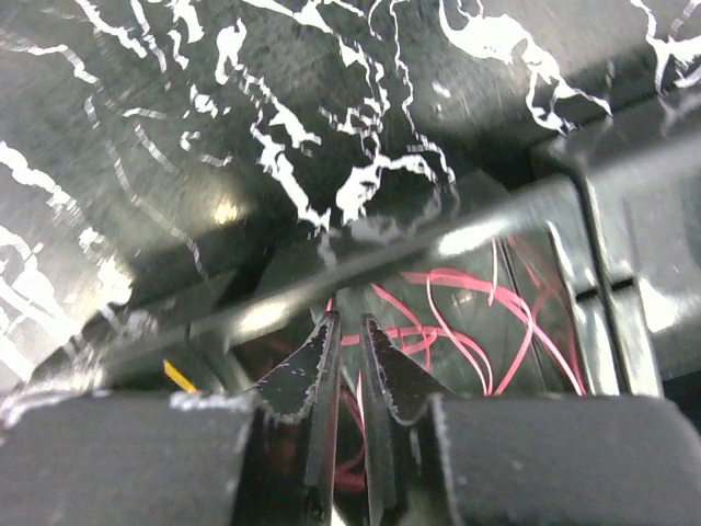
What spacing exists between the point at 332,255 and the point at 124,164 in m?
0.106

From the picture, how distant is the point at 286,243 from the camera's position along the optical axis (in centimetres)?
20.4

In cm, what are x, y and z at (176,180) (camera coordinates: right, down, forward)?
(-8.1, -4.0, 19.3)

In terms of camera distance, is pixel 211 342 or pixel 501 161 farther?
pixel 501 161

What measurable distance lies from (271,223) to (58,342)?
141 millimetres

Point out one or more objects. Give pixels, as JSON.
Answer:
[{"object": "red cables", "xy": [460, 277]}]

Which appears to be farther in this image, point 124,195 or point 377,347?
point 124,195

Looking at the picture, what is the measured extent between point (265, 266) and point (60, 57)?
0.121 m

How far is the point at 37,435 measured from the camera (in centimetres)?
3.2

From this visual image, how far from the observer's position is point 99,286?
21.7 centimetres

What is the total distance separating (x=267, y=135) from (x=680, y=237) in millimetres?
192

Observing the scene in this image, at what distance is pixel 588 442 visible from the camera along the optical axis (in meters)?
0.032

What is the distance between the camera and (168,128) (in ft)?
0.605

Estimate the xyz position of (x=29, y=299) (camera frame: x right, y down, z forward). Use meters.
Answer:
(-0.170, 0.017, 0.221)

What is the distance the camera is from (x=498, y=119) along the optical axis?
17.8 cm

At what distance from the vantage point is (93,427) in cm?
3.3

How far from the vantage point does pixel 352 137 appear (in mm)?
183

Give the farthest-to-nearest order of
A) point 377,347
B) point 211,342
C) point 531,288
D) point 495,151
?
point 531,288 > point 495,151 > point 211,342 > point 377,347
